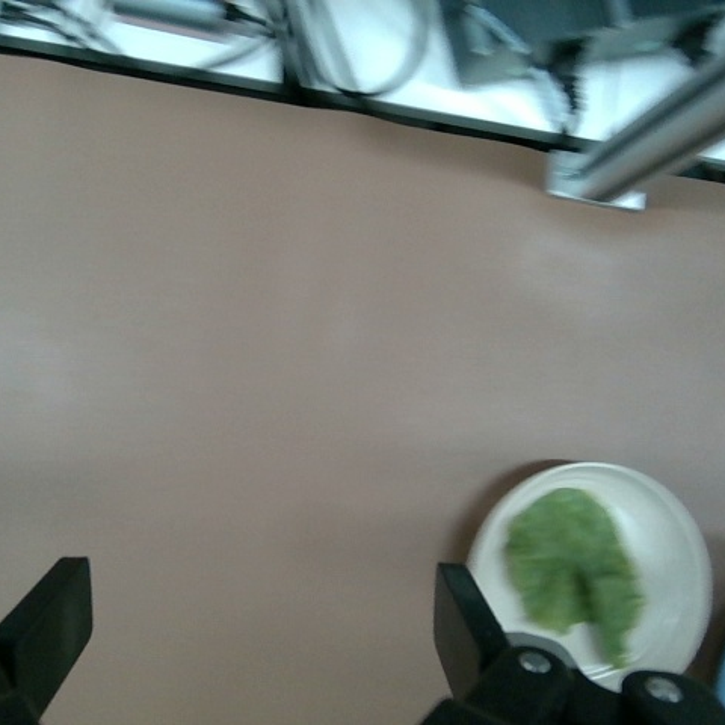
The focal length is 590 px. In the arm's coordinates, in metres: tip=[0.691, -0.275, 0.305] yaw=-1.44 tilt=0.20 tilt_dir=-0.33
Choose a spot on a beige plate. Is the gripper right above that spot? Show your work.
Beige plate: pixel (666, 521)
Where the gripper would land: (255, 482)
Error right in the image ≈ 0.331 m
Error up in the image ≈ -0.040 m
Image right, in the arm's axes = (cos(yaw), sin(yaw)) = (cos(-1.44), sin(-1.44)) = (0.130, -0.991)
Image up, in the arm's axes = (-sin(yaw), cos(yaw)) = (0.991, 0.130)
Move = error right × image right + error up × image up = 0.331 × (0.130, -0.991) + (-0.040) × (0.991, 0.130) = (0.003, -0.333) m
Target = tip + move = (0.691, -0.275) + (0.003, -0.333) = (0.694, -0.608) m
Distance to move = √(0.003² + (-0.333)²) = 0.333 m
Lined up (within 0.02 m)? 0.333 ≥ 0.02, so no
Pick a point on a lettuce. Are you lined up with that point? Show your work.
Lettuce: pixel (568, 567)
Where the gripper would land: (255, 482)
Error right in the image ≈ 0.247 m
Error up in the image ≈ -0.073 m
Image right, in the arm's axes = (cos(yaw), sin(yaw)) = (cos(-1.44), sin(-1.44)) = (0.130, -0.991)
Image up, in the arm's axes = (-sin(yaw), cos(yaw)) = (0.991, 0.130)
Move = error right × image right + error up × image up = 0.247 × (0.130, -0.991) + (-0.073) × (0.991, 0.130) = (-0.040, -0.254) m
Target = tip + move = (0.691, -0.275) + (-0.040, -0.254) = (0.651, -0.529) m
Distance to move = √((-0.040)² + (-0.254)²) = 0.257 m
Lined up (within 0.02 m)? 0.257 ≥ 0.02, so no
